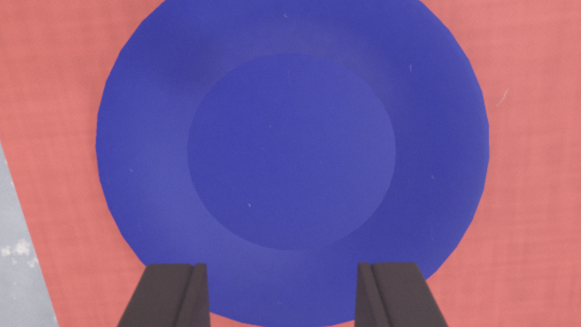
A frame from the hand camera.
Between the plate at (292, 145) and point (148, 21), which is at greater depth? plate at (292, 145)
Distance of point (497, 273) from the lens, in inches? 9.6
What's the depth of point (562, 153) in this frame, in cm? 22.1
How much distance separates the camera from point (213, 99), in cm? 21.1
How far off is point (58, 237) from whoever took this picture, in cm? 24.1
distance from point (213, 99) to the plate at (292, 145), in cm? 4.2
